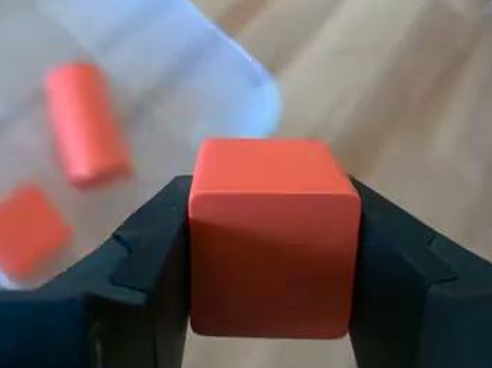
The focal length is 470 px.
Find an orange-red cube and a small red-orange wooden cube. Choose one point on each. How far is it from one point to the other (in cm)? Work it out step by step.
Orange-red cube: at (22, 230), depth ≈ 19.7 cm
Small red-orange wooden cube: at (276, 201), depth ≈ 8.2 cm
Offset in the image plane ≈ 9.9 cm
Depth offset = 19.7 − 8.2 = 11.5 cm
Straight-line distance = √(offset in the image plane² + depth offset²) = √(9.9² + 11.5²) = 15.2 cm
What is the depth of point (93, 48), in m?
0.288
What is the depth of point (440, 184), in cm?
34.3
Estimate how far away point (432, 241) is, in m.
0.074
